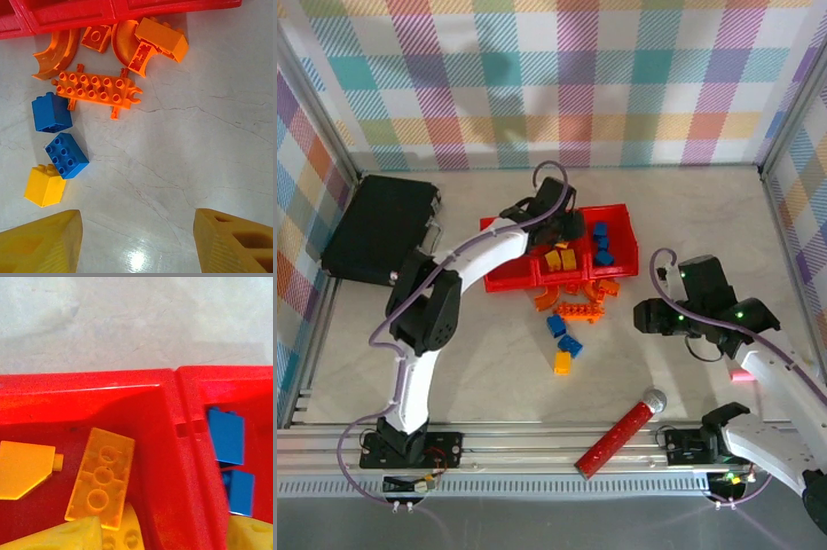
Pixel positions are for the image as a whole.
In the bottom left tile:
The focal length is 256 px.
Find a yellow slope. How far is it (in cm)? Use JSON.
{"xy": [19, 469], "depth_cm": 14.1}
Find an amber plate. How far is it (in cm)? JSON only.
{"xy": [101, 477], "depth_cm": 15.6}
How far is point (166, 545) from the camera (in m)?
0.156
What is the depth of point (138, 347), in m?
0.220
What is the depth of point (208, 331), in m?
0.251
